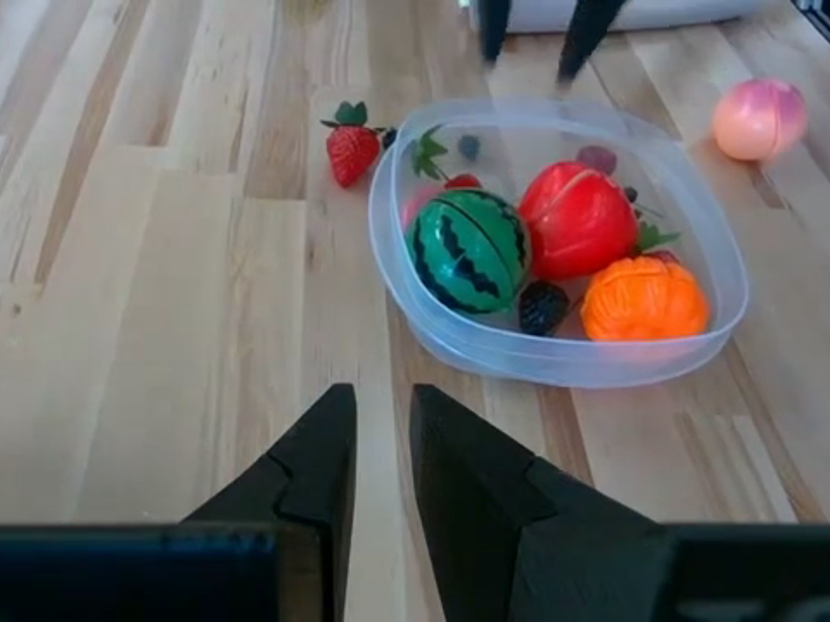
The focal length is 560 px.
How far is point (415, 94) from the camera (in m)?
0.40
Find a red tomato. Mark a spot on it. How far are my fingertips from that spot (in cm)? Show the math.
Where the fingertips would meet: pixel (393, 413), depth ≈ 11.0 cm
Red tomato: pixel (578, 218), depth ≈ 25.4 cm
Forward = object depth − fingertip depth = 25.4 − 11.0 = 14.4 cm
Right of the fingertips ≈ 9.8 cm
Down from the fingertips ≈ -6.3 cm
Distance = √(forward² + right² + down²) = √(14.4² + 9.8² + (-6.3)²) = 18.5 cm
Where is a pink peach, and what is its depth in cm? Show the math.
Location: (761, 118)
Opposite edges: (759, 78), (759, 161)
Size in the image = 161 − 78 = 83 px
True size ≈ 5.3 cm
Distance = focal length × true size / size in the image = 560 × 5.3 / 83 = 35.8 cm
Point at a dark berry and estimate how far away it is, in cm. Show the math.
Location: (542, 306)
Opposite edges: (519, 308), (569, 308)
Size in the image = 569 − 519 = 50 px
True size ≈ 2.3 cm
Distance = focal length × true size / size in the image = 560 × 2.3 / 50 = 25.8 cm
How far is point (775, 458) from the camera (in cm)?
25.8
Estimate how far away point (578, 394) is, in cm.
27.0
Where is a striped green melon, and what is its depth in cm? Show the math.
Location: (469, 254)
Opposite edges: (458, 312), (473, 188)
Size in the image = √((473 − 458)² + (312 − 188)²) = 125 px
True size ≈ 5.7 cm
Distance = focal length × true size / size in the image = 560 × 5.7 / 125 = 25.5 cm
